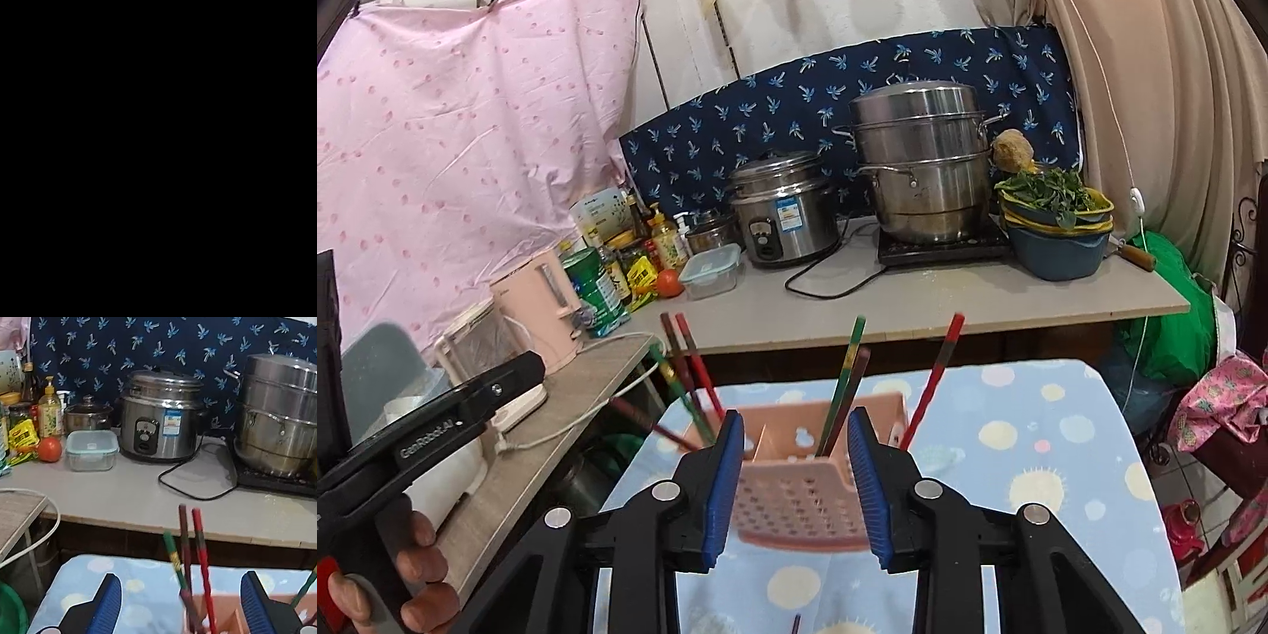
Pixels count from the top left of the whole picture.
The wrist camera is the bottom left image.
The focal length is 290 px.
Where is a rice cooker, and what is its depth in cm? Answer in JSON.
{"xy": [160, 418], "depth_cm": 77.9}
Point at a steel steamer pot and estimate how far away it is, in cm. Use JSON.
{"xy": [287, 418], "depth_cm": 67.3}
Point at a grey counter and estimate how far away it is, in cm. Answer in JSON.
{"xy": [226, 508], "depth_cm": 68.3}
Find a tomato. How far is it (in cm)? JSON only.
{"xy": [50, 449], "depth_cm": 77.4}
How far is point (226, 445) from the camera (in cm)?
111.5
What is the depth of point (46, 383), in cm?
85.9
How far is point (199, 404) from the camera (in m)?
0.827
